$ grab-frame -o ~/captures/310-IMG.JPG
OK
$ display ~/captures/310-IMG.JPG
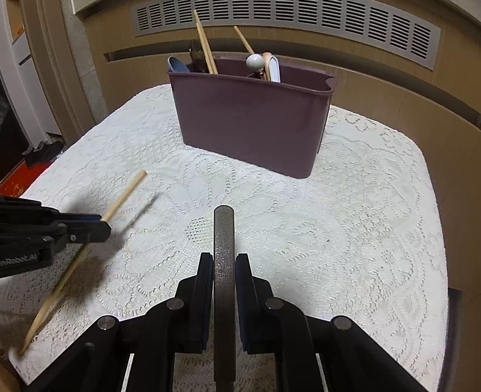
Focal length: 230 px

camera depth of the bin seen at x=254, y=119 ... 22 centimetres.
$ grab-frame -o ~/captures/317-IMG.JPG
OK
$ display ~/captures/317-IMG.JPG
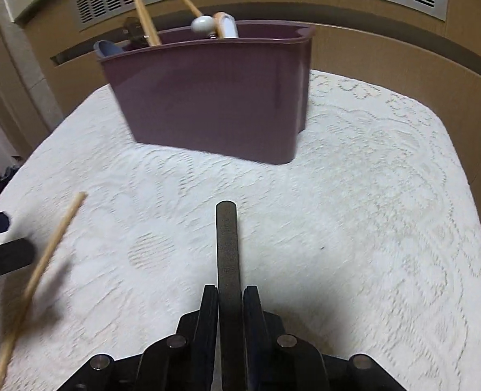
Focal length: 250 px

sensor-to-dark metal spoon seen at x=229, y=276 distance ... 12 centimetres.
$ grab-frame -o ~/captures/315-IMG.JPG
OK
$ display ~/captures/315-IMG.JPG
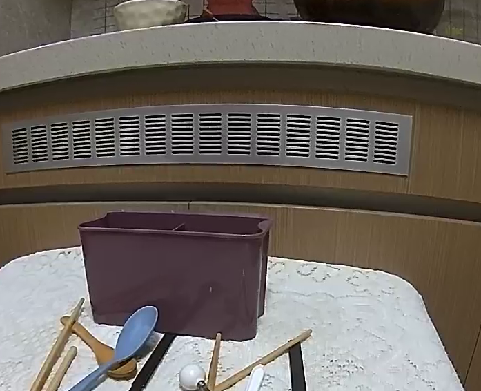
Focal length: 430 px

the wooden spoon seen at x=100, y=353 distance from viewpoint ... 35 centimetres.
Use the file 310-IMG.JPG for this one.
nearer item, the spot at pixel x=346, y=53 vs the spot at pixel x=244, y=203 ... The spot at pixel x=244, y=203.
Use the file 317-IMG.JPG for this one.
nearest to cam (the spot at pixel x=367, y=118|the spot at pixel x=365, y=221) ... The spot at pixel x=365, y=221.
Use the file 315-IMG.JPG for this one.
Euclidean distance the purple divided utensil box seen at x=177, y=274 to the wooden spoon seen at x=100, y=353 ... 10 centimetres.
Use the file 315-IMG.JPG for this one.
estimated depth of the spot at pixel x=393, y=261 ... 53 centimetres.
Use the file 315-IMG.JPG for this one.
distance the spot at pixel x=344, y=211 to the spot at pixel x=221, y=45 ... 26 centimetres.
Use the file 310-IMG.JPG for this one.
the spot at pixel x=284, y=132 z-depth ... 21 centimetres.
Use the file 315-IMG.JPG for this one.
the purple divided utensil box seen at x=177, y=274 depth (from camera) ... 38 centimetres.
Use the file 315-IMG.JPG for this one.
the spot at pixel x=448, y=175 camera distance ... 50 centimetres.
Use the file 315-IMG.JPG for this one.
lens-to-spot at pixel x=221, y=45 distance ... 50 centimetres.
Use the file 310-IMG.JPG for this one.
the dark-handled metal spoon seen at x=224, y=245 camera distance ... 13 centimetres.
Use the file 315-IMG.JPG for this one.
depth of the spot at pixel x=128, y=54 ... 51 centimetres.
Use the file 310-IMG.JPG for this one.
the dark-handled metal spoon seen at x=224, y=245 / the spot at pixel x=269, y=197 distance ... 11 centimetres.
